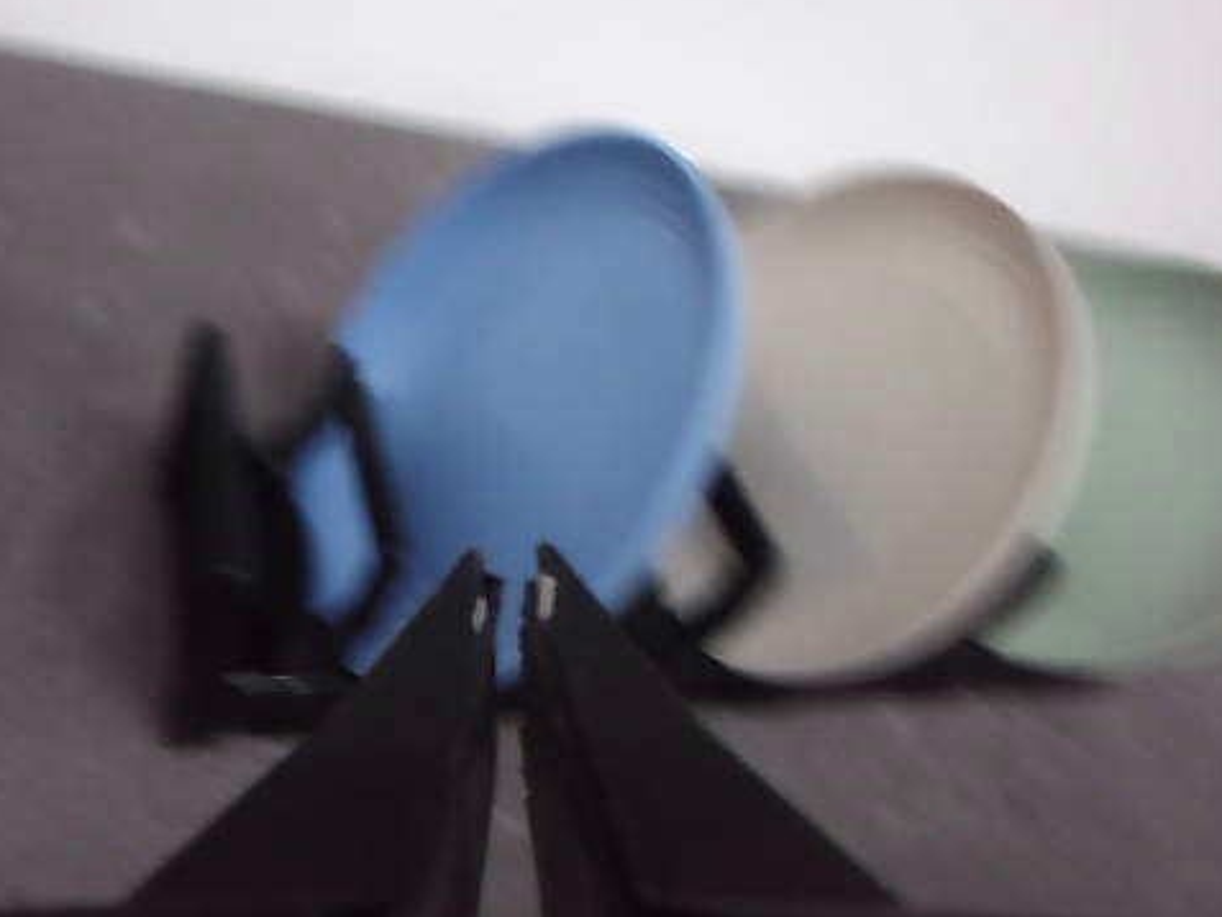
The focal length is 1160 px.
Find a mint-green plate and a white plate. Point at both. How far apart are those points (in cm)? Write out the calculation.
Mint-green plate: pixel (1179, 464), depth ≈ 50.4 cm
White plate: pixel (913, 421), depth ≈ 44.2 cm
Gap in the image plane ≈ 13.8 cm
Depth gap = 50.4 − 44.2 = 6.2 cm
Straight-line distance = √(gap in the image plane² + depth gap²) = √(13.8² + 6.2²) = 15.1 cm
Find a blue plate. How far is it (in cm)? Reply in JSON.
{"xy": [552, 370], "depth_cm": 40.8}
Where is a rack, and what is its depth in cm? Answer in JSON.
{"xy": [234, 536], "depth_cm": 37.1}
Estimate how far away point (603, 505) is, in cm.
35.4
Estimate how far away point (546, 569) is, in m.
0.124
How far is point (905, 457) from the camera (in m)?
0.438
